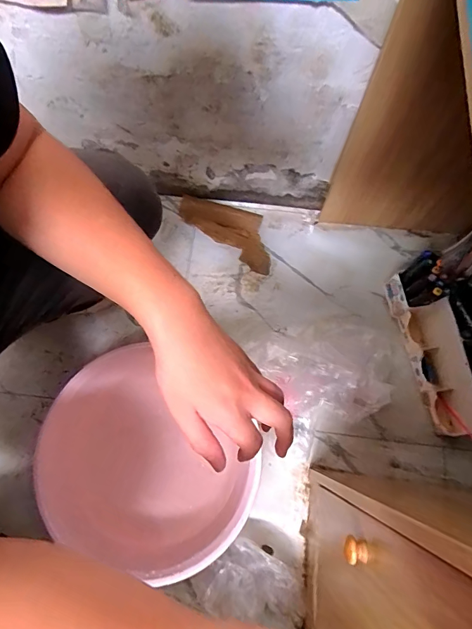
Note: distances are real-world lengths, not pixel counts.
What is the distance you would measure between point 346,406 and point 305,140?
491 mm

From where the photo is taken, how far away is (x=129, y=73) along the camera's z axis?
23.40 inches

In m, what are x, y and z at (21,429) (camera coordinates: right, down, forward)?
(-0.428, 0.228, 0.762)

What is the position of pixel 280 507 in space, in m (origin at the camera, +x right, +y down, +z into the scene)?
(0.081, 0.355, 0.732)

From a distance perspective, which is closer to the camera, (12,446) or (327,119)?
(327,119)

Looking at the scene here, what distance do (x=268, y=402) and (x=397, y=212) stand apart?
2.094 feet

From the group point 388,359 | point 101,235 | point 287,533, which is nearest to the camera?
point 101,235

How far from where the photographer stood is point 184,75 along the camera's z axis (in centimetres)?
59.1

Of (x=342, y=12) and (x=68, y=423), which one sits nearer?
(x=342, y=12)

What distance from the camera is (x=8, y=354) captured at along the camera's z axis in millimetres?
806

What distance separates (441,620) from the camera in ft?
0.877

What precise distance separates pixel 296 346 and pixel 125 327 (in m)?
0.374

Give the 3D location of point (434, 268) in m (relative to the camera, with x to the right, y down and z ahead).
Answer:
(0.350, -0.083, 0.688)

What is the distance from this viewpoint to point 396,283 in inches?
30.65

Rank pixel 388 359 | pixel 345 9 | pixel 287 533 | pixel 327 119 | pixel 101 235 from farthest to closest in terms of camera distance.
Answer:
pixel 388 359
pixel 287 533
pixel 327 119
pixel 345 9
pixel 101 235

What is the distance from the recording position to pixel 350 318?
818mm

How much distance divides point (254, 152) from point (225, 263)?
0.250 m

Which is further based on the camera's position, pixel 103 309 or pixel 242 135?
pixel 103 309

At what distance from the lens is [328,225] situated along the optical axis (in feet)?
2.915

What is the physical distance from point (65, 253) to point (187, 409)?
7.26 inches

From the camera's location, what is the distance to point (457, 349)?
2.536 feet

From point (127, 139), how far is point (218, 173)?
19.8 cm

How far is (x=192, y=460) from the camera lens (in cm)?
73.6
